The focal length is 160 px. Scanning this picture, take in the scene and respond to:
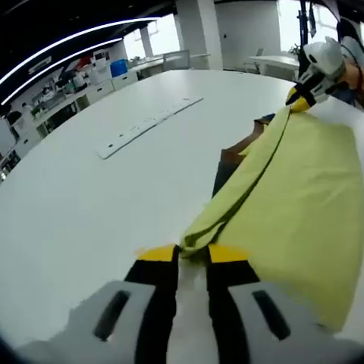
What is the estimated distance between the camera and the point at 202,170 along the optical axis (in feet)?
0.660

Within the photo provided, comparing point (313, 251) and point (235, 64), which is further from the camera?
point (235, 64)

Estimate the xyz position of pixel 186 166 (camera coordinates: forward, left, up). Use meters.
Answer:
(0.212, -0.006, 0.021)

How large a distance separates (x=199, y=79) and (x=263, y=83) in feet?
0.867

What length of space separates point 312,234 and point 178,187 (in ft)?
0.523

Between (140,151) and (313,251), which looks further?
(140,151)

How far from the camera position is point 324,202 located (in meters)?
0.128

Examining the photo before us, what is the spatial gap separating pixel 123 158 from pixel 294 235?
0.261 m

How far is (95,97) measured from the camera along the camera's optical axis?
5.476ft

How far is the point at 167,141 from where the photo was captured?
0.263 metres

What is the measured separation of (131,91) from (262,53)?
295.1 cm

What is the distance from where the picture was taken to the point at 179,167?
8.38 inches

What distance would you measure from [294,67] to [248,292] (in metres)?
2.192

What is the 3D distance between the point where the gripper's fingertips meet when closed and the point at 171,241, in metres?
0.025

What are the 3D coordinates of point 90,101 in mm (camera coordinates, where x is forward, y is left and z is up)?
(1644, 1206, 1039)

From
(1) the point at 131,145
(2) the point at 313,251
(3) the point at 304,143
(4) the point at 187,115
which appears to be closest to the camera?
(2) the point at 313,251

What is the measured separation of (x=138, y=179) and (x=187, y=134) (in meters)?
0.118

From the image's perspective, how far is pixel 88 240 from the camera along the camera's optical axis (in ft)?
0.519

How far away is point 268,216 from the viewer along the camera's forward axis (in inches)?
5.30

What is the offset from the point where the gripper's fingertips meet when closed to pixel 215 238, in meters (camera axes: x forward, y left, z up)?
(0.006, -0.026, -0.001)

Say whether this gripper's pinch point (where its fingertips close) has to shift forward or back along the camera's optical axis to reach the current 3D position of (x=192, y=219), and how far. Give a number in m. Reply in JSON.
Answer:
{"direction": "forward", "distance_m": 0.032}

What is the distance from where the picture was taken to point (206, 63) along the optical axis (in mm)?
3108

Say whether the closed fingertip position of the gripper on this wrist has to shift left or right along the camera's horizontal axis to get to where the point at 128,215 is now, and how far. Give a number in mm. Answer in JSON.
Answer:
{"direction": "left", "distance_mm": 65}

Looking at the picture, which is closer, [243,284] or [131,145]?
[243,284]

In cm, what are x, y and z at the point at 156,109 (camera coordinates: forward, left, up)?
(37.9, 6.7, 18.6)

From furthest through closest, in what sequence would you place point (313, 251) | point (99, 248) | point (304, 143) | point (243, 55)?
1. point (243, 55)
2. point (304, 143)
3. point (99, 248)
4. point (313, 251)

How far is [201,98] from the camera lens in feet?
1.254
